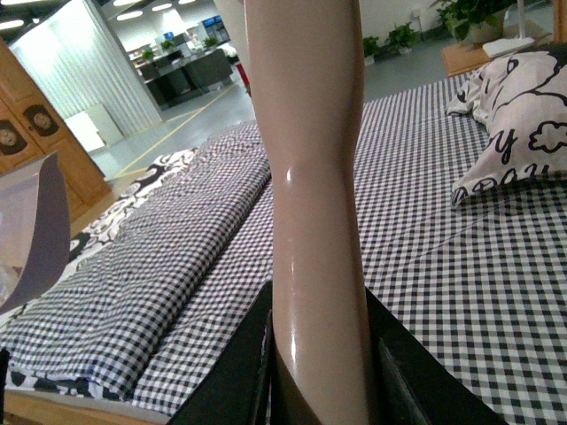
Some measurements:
Q: Which is nearest the camera out of the brush seen at [310, 159] and point [246, 357]?
A: Point [246, 357].
Q: Which of point [480, 211] and point [199, 260] is at the front, depth-wise?
A: Point [480, 211].
Q: Estimate the distance from the camera to point [315, 164].
A: 9.4 cm.
Q: How far from the camera would you say point [376, 289] is?
A: 68.4 cm.
Q: Point [406, 230] closer than 40 cm to the lens?
A: No.
Q: Looking at this photo, what's the depth of point [130, 348]?
A: 74.7 cm.
